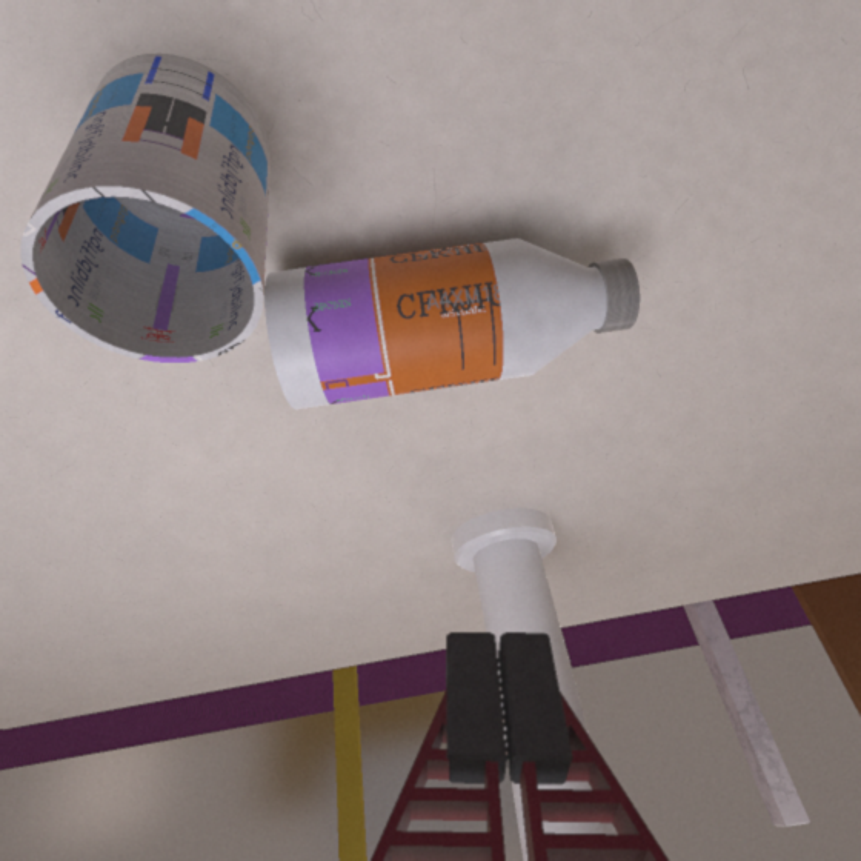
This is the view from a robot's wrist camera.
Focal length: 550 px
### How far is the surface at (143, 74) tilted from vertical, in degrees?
0°

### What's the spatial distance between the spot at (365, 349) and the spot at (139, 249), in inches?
3.3 in

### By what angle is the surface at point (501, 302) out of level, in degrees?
50°

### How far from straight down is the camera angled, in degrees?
55°

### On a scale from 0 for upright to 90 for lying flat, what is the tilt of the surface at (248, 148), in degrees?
0°

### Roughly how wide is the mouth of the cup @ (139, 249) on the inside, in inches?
2.1 in

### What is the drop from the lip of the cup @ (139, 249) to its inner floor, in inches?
2.8 in

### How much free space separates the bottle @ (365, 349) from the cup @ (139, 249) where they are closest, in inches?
0.6 in

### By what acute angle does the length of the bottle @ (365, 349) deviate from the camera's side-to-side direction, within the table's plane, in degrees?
4°

